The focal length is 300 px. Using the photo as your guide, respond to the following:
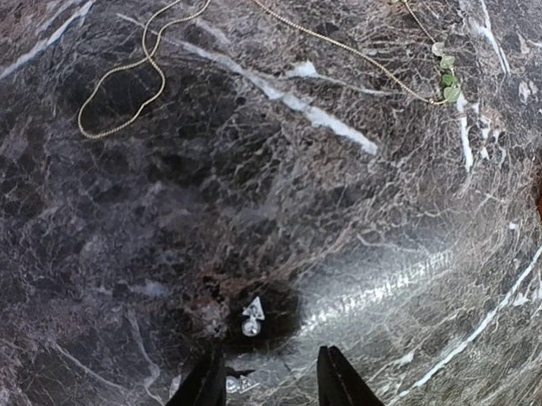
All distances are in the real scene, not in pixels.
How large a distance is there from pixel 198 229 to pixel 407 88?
0.335 ft

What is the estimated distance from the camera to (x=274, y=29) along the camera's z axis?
10.0 centimetres

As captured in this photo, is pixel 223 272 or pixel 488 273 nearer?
pixel 223 272

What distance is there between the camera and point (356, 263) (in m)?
0.113

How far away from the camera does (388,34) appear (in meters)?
0.108

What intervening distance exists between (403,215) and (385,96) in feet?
0.161

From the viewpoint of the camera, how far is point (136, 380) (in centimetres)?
10.2

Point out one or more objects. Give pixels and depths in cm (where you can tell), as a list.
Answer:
- gold-looking looped chain (126,91)
- beaded chain (445,72)
- small triangular stud (254,313): 10.7 cm

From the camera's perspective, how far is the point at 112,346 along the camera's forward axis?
9.9 cm

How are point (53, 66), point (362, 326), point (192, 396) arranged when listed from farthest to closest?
point (362, 326), point (53, 66), point (192, 396)

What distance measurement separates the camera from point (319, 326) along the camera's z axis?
0.368ft

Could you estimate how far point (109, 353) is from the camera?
0.324 ft

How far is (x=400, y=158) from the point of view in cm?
11.2

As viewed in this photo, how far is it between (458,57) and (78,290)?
0.200 m

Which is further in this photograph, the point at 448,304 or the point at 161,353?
the point at 448,304

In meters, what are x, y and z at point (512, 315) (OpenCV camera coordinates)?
(0.155, 0.071, 0.136)

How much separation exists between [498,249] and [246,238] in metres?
0.136

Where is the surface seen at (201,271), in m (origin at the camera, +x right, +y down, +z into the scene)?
(-0.025, 0.025, 0.103)
